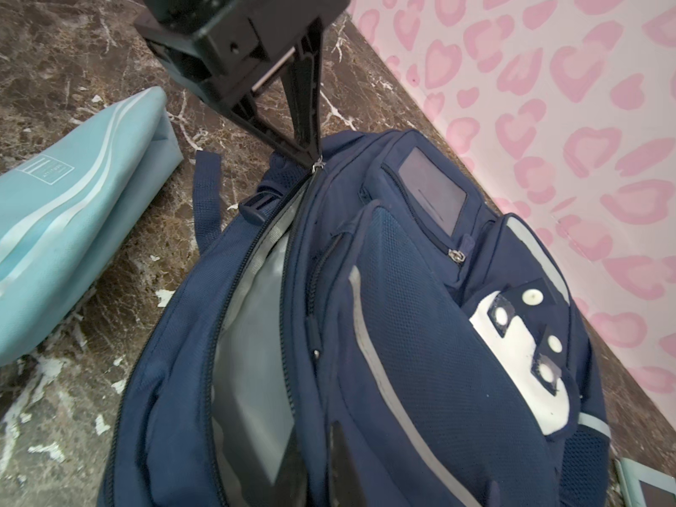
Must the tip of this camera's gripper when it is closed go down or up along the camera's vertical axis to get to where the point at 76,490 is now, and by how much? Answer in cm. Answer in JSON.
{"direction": "down", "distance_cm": 8.3}

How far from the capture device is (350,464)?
7.1cm

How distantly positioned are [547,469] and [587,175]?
400 millimetres

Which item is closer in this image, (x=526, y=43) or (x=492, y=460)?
(x=492, y=460)

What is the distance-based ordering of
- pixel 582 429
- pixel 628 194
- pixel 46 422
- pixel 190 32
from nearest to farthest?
pixel 190 32 < pixel 46 422 < pixel 582 429 < pixel 628 194

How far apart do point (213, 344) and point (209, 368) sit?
1.0cm

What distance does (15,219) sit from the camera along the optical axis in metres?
0.16

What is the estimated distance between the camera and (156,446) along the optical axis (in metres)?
0.12

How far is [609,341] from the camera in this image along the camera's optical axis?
0.49 m

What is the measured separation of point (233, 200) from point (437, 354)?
9.05 inches

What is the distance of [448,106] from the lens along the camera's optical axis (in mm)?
543

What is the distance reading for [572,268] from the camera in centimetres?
49.0

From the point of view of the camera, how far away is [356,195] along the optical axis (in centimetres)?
23.5

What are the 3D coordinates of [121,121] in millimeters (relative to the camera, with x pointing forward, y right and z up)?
(210, -171, 97)

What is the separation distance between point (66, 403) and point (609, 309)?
665 millimetres

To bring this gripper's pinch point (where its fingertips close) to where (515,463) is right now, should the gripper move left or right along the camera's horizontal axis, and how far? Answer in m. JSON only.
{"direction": "right", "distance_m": 0.121}

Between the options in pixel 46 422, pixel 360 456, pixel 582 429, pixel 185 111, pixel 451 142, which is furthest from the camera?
pixel 451 142

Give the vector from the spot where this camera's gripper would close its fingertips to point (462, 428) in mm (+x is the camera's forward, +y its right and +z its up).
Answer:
(83, 82, -47)

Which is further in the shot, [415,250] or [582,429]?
[582,429]

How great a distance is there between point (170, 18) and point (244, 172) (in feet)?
0.69

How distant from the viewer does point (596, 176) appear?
0.44m

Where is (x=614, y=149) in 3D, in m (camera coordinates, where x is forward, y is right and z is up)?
(0.416, 0.368, 0.130)

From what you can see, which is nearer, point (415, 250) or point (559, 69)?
point (415, 250)

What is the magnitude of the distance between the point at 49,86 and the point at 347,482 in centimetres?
39.8

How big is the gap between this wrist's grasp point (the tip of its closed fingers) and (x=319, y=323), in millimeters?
32

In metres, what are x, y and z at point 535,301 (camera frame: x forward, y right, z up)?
(0.291, 0.188, -0.044)

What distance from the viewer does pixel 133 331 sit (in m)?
0.20
